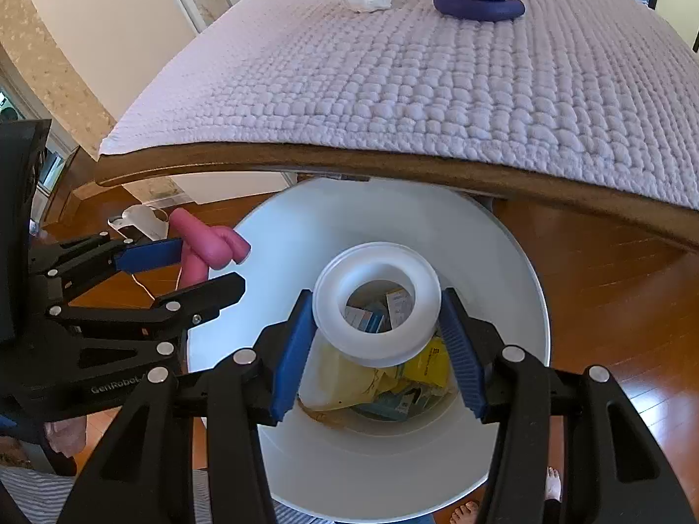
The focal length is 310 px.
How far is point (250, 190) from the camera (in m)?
1.186
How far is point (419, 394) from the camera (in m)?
0.372
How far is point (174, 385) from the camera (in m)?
0.062
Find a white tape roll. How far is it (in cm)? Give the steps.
Pixel: (370, 262)
Opposite edges: (361, 364), (389, 243)
Size in the image = √((389 − 361)² + (364 − 243)²) = 124 px
Actual size ≈ 5.4 cm
Depth = focal length × actual size / size in the image = 310 × 5.4 / 124 = 13.5 cm
